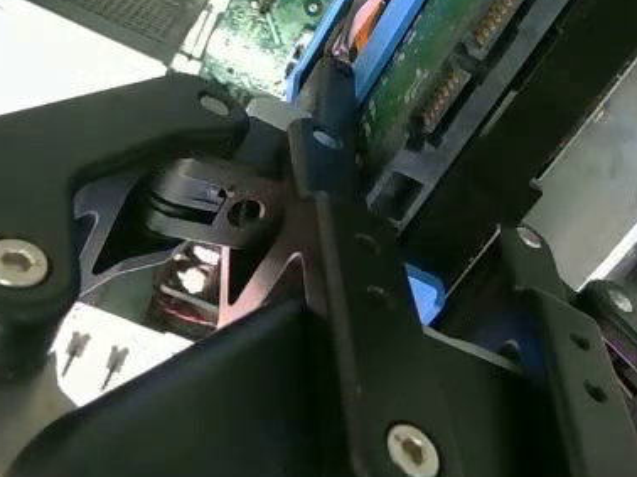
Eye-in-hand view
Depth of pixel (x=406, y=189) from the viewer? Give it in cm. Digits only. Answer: 12.8
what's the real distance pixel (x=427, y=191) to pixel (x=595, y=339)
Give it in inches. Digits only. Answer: 1.6
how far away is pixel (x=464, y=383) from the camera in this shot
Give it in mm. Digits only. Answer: 88
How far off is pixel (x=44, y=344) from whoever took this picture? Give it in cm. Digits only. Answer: 7.0
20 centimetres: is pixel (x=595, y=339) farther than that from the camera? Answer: No
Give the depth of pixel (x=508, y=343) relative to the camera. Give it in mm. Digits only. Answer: 104
